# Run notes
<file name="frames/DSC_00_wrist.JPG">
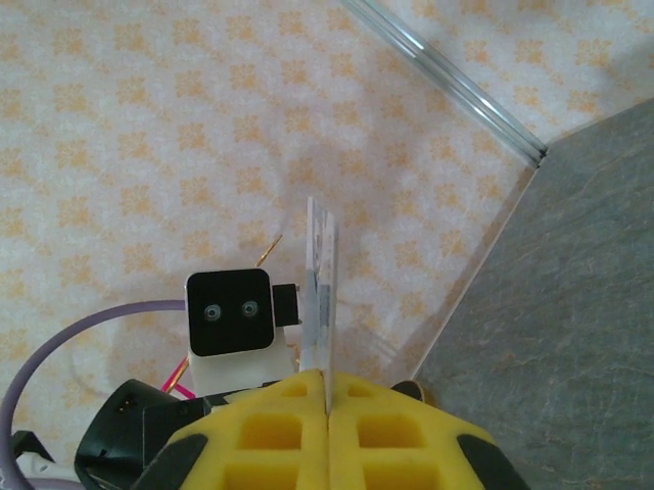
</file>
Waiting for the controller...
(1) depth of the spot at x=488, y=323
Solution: 55.3cm.
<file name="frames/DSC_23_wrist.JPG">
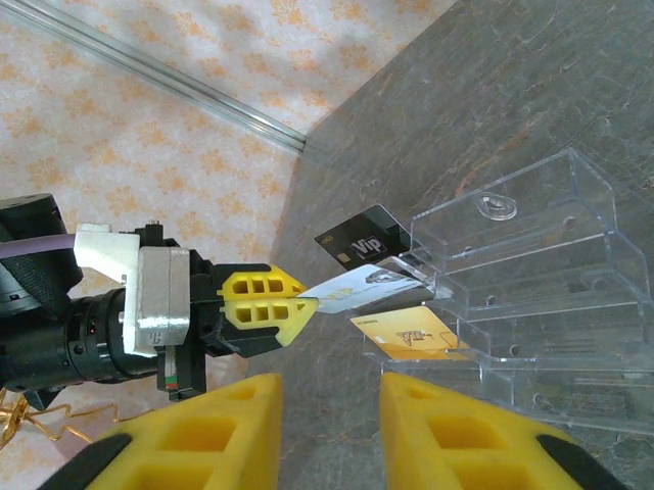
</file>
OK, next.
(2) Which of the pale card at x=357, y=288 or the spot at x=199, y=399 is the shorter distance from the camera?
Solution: The spot at x=199, y=399.
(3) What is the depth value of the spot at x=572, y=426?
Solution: 21.9cm.
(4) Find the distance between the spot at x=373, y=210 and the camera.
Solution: 25.7cm.
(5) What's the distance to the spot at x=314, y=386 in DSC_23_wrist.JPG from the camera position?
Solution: 47.3cm.
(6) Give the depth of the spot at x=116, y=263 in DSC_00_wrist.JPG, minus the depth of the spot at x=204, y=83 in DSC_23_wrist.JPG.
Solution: -15.4cm.
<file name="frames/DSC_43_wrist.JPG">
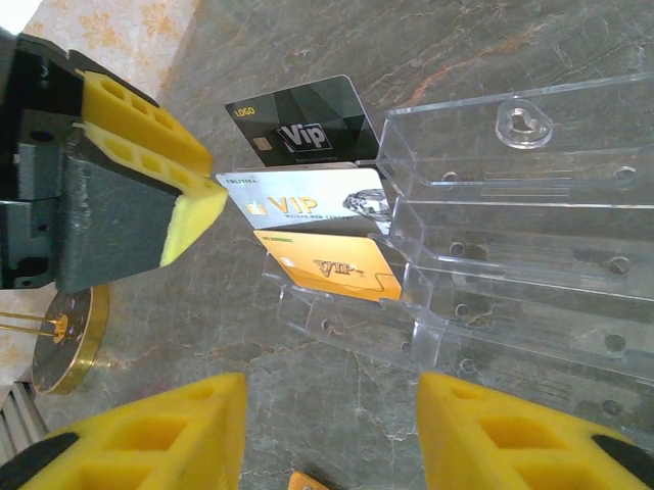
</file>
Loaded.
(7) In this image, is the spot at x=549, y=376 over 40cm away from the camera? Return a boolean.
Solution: False
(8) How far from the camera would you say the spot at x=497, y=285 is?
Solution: 21.1cm.
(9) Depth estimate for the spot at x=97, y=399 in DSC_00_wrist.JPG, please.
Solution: 61.2cm.
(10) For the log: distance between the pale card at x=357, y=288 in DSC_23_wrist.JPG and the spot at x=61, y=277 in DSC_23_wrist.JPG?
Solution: 18.5cm.
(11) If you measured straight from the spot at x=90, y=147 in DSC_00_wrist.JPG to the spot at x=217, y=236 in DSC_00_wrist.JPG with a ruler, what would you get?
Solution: 24.7cm.
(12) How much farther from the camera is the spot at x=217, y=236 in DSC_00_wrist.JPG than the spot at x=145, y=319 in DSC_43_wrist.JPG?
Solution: 25.4cm.
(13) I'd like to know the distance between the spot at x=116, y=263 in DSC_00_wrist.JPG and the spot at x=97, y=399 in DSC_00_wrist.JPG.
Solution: 21.1cm.
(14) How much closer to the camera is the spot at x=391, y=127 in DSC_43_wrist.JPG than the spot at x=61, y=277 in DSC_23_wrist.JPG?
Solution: 7.5cm.
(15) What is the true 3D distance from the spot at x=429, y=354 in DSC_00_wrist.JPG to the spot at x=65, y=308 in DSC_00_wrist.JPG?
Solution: 57.6cm.
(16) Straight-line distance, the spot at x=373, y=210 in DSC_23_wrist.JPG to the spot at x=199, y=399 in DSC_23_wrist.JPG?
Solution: 19.4cm.
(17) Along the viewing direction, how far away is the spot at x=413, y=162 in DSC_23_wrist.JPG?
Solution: 45.3cm.
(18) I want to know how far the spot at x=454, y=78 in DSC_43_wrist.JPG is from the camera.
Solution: 27.3cm.
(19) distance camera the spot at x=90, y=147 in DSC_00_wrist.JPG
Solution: 64.3cm.
